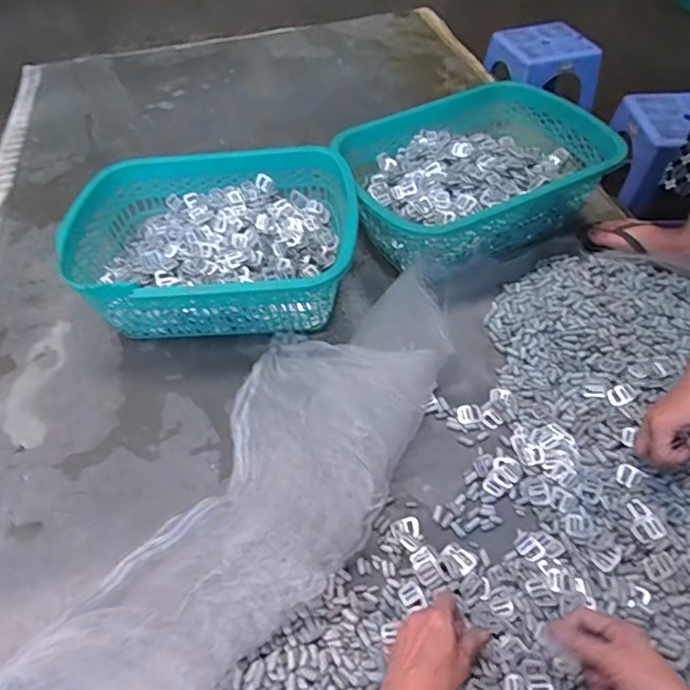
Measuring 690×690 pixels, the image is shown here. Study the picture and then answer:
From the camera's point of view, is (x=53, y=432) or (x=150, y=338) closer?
(x=53, y=432)

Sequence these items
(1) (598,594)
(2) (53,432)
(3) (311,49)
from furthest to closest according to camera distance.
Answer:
(3) (311,49), (2) (53,432), (1) (598,594)

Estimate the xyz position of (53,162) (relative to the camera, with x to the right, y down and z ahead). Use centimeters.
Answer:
(-71.9, -45.1, 126.6)

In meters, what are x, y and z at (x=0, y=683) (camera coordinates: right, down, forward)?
(-0.339, 0.333, 0.504)

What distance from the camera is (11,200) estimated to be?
117.1cm

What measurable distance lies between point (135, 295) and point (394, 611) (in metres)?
0.52

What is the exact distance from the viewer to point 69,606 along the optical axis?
1.887ft

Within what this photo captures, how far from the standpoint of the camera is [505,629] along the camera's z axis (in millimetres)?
551

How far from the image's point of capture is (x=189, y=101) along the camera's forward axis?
1430 millimetres

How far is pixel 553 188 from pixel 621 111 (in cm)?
53.0

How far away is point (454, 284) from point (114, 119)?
1.12 meters

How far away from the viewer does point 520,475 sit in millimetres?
672

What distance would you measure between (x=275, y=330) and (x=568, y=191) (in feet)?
1.77

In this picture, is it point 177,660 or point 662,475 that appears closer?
point 177,660

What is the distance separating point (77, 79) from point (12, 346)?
1.15 m

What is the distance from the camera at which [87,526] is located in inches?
26.28

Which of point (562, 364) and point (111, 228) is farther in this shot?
point (111, 228)

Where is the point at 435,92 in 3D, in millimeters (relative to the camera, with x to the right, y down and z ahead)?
(248, -689, 1402)

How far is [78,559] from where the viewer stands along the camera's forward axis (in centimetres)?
63.8

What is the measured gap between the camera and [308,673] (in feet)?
1.71

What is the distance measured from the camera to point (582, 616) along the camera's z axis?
0.48 metres

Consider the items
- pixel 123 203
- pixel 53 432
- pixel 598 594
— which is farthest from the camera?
pixel 123 203

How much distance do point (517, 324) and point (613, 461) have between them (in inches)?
10.03
